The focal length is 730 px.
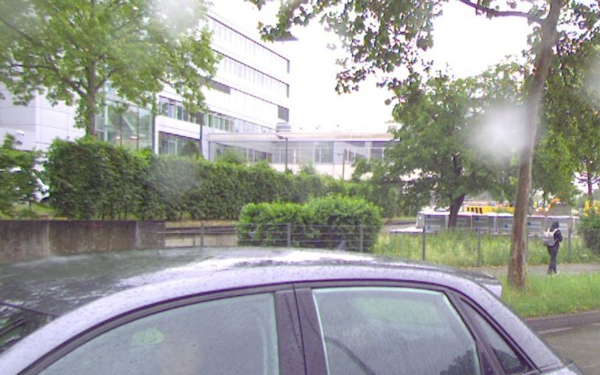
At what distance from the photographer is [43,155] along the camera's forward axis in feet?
59.5

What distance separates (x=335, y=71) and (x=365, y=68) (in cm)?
63

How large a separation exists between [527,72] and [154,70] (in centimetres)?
1703

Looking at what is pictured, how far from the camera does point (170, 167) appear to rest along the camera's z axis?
21833 mm

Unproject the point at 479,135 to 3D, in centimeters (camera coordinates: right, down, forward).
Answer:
(833, -231, 3327)

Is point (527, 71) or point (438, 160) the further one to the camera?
point (438, 160)

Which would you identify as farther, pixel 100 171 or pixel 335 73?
pixel 100 171

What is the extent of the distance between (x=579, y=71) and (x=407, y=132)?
20.2 meters

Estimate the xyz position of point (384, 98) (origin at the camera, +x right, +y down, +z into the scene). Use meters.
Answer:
(1.79, -1.77, 15.23)

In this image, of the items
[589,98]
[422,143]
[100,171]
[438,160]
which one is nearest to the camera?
[589,98]

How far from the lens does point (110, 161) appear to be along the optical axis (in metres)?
19.0

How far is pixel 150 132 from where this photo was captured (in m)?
68.8

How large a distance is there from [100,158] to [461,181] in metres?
19.4

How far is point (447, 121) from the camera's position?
3389cm

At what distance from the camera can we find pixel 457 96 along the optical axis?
3349cm

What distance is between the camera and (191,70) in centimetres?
3222

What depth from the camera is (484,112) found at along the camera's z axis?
110 feet

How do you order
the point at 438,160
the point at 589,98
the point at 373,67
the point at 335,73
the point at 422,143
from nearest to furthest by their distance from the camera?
the point at 373,67
the point at 335,73
the point at 589,98
the point at 422,143
the point at 438,160

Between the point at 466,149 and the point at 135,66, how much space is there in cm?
1402

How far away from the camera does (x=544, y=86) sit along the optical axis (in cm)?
1728

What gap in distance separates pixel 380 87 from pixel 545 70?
432 centimetres

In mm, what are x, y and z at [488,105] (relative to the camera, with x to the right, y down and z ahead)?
(8867, -3704, 33720)

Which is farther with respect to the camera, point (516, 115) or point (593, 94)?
point (516, 115)
